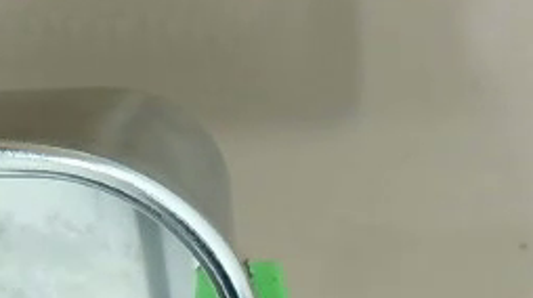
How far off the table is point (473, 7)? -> 0.0 inches
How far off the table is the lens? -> 9.8 inches
